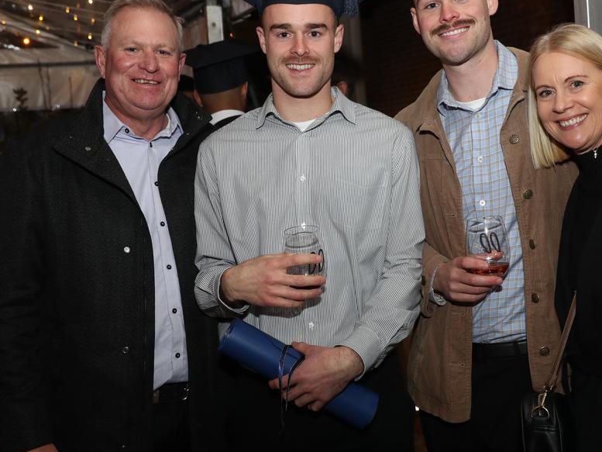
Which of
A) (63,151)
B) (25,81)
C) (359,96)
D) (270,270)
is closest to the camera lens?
(270,270)

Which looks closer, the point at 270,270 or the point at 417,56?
the point at 270,270

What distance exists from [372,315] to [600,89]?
2.88ft

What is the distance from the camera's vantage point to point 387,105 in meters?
11.4

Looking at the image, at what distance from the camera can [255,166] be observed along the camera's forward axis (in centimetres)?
200

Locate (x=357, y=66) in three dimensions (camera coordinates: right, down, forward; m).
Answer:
(0.60, -1.70, 7.28)

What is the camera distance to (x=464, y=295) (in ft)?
6.41

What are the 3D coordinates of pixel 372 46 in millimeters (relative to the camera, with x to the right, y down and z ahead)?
(1215, -3048, 11600)

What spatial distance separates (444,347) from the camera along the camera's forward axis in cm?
216

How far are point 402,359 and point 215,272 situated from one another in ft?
8.26

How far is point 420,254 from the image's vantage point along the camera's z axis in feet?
6.42

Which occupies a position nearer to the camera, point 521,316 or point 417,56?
point 521,316

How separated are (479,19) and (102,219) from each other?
1.33 meters

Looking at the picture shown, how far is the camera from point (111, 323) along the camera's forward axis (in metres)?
2.04

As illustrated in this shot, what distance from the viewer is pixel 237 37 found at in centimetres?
913

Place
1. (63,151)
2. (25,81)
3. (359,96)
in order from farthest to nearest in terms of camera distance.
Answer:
(25,81)
(359,96)
(63,151)

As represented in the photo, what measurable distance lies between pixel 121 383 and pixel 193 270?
388 millimetres

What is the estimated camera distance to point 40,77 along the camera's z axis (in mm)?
9122

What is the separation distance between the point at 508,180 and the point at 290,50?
2.57 feet

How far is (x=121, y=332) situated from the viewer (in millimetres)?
2043

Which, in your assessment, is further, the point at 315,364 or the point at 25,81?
the point at 25,81

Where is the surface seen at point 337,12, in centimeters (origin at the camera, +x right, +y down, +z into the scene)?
(11, -65, 207)

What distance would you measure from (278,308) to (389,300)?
1.02 feet
